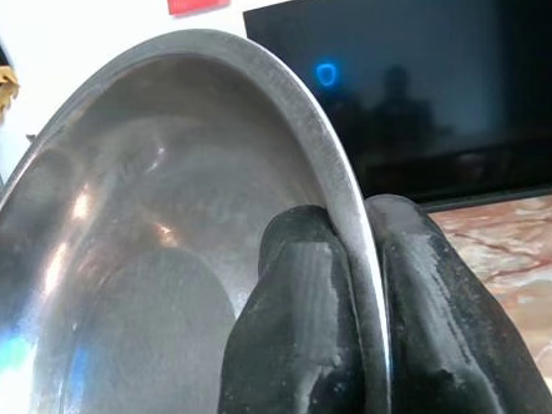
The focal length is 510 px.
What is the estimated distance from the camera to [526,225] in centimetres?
77.1

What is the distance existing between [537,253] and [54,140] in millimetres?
619

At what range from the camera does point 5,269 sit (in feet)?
0.62

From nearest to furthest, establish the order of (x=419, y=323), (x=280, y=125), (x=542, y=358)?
(x=419, y=323), (x=280, y=125), (x=542, y=358)

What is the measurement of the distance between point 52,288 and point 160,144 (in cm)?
7.5

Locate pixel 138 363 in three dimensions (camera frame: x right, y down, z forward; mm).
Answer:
(-42, 49, 153)

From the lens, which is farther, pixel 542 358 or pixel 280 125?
pixel 542 358

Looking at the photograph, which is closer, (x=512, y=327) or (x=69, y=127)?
(x=512, y=327)

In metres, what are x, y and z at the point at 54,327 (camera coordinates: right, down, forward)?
(-0.083, 0.045, 0.186)

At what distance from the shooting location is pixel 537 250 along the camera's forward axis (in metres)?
0.65

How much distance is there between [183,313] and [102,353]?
0.05 m

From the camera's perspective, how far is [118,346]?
16.3 centimetres

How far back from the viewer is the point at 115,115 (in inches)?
6.50

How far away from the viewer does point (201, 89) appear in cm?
13.9

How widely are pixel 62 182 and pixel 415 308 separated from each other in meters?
0.16

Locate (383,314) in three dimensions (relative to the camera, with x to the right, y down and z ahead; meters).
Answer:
(0.014, 0.015, 0.066)

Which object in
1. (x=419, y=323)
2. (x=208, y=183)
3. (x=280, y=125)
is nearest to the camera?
(x=419, y=323)

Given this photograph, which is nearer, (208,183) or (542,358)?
(208,183)

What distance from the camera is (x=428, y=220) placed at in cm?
7.9

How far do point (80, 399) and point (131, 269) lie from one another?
0.160 feet

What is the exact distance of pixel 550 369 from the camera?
374mm

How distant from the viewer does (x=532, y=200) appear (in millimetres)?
928

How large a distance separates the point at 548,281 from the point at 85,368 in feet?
1.70
